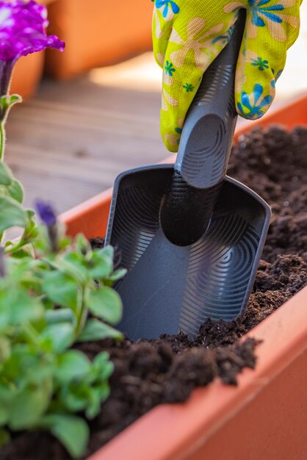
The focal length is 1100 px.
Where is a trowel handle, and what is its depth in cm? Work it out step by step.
Position in the image: (211, 118)
Endpoints: (195, 186), (241, 9)
Span in the image = sqrt((241 - 195)^2 + (186 - 9)^2) = 183 px
Physical span ≈ 10.6 cm
Depth = focal length * physical span / span in the image = 1100 * 10.6 / 183 = 63.7 cm
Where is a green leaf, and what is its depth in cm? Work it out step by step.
Position in the image: (68, 432)
Endpoints: (45, 415), (85, 447)
Span in the image = sqrt((85 - 45)^2 + (447 - 415)^2) = 51 px
Physical span ≈ 2.2 cm
Depth = focal length * physical span / span in the image = 1100 * 2.2 / 51 = 47.5 cm
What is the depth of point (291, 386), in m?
0.57
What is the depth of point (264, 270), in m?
0.71
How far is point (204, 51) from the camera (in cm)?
64.1
